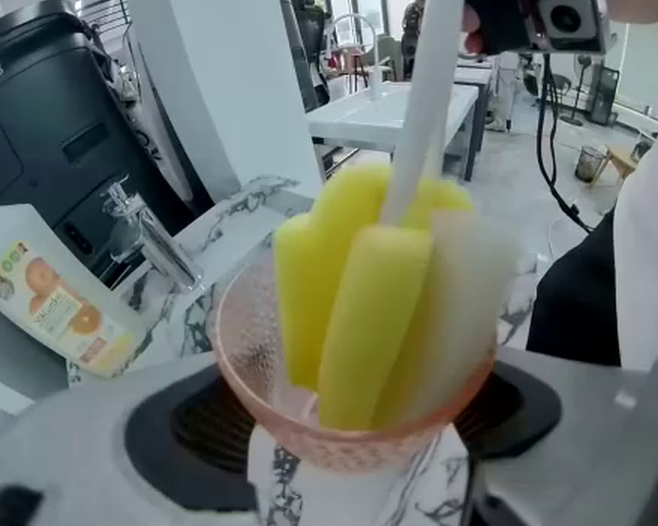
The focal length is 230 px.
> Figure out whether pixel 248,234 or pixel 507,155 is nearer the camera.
pixel 248,234
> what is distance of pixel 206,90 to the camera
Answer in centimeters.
27.0
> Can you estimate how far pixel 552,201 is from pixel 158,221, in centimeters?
217.6
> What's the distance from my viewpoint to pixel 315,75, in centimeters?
116.1
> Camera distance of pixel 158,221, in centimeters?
25.0
